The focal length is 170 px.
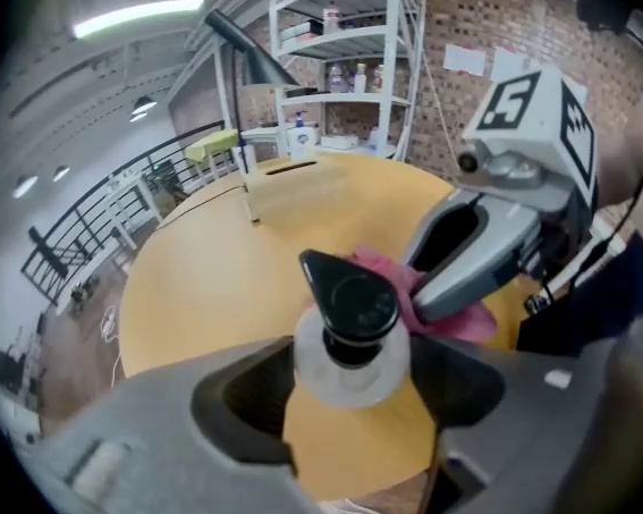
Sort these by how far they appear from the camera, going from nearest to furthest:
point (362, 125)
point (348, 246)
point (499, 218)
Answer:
point (499, 218), point (348, 246), point (362, 125)

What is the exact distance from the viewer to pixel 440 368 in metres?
0.073

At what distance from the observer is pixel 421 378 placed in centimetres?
8.9

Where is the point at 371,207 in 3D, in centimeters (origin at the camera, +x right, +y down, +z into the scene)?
(11.8, -12.0, 38.6)

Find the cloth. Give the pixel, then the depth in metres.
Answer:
(457, 319), 0.098 metres

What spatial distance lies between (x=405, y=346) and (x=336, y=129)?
209.6 centimetres

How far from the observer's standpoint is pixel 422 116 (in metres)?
1.000

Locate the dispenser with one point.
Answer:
(350, 331)

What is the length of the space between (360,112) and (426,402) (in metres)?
1.965

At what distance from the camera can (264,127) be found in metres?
1.837

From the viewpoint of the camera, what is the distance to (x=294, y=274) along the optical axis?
0.276 m

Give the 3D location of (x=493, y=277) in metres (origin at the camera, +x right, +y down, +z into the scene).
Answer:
(0.096, 0.012, 0.067)

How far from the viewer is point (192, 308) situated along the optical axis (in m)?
0.251

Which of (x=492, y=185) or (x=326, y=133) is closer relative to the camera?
(x=492, y=185)

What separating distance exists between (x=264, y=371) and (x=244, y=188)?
0.571 meters

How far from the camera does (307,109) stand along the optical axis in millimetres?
1618

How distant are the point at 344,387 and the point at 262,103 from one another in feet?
10.111

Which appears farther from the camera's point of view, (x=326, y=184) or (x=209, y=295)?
(x=326, y=184)

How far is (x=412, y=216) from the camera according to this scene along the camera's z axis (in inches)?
13.80
